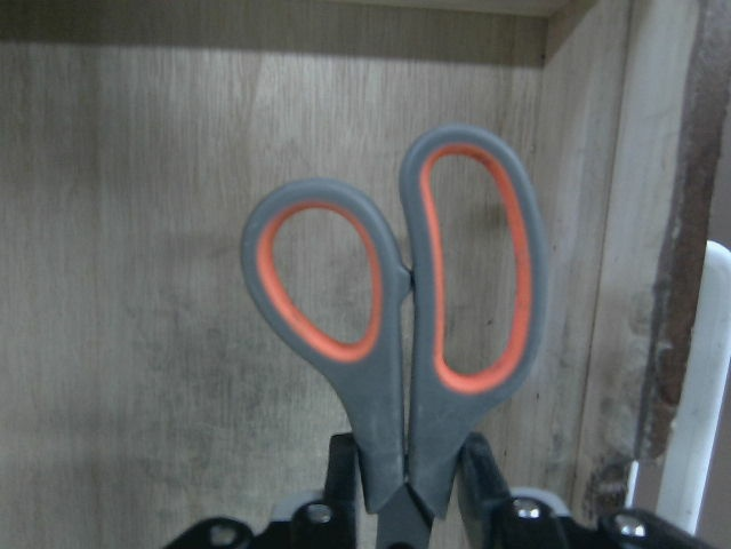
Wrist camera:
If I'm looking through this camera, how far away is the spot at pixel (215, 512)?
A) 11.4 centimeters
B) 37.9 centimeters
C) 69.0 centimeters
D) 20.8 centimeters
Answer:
D
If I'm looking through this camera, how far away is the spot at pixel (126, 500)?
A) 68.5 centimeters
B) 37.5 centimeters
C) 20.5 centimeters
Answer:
C
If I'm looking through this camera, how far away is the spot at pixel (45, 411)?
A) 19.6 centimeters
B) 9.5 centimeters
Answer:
A
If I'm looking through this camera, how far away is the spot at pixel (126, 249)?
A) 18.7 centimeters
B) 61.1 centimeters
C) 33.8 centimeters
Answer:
A
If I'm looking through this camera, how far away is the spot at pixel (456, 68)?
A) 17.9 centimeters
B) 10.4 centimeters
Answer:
A
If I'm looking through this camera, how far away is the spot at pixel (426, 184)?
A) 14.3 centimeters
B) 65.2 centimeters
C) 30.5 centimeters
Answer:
A
